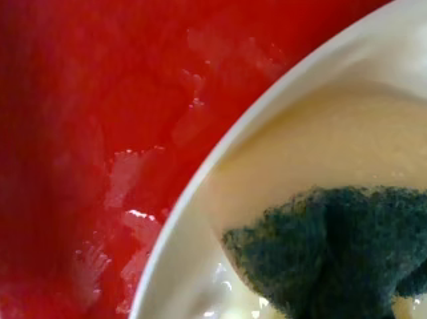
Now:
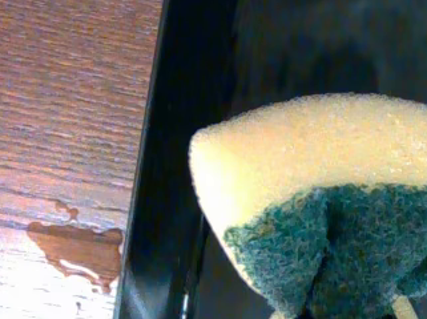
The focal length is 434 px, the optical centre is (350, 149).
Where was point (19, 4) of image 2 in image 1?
out of view
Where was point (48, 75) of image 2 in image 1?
out of view
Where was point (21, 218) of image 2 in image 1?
out of view
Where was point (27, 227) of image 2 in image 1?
out of view
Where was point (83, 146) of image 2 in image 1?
out of view
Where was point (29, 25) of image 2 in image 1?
out of view
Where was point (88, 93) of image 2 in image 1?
out of view
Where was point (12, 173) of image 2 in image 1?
out of view
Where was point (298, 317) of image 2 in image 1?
on the gripper
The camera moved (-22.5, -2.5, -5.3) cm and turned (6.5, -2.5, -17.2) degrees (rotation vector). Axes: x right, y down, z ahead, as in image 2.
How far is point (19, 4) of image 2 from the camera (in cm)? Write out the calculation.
Same point in image 1: out of view, so can't triangulate
Estimated depth ≈ 13.3 cm
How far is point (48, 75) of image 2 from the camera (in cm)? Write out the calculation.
Same point in image 1: out of view, so can't triangulate
Estimated depth ≈ 13.6 cm
